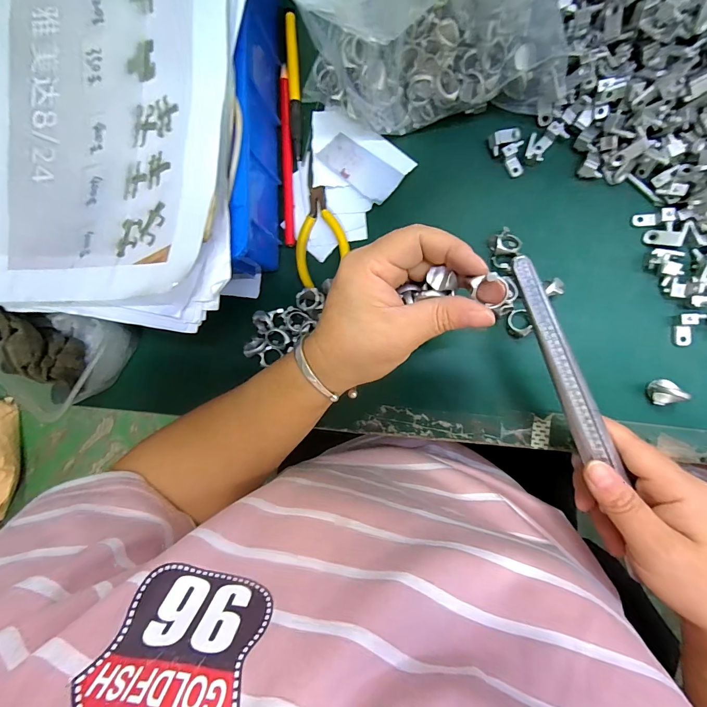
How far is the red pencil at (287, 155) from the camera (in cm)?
32.2
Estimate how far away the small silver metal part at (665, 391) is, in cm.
26.1
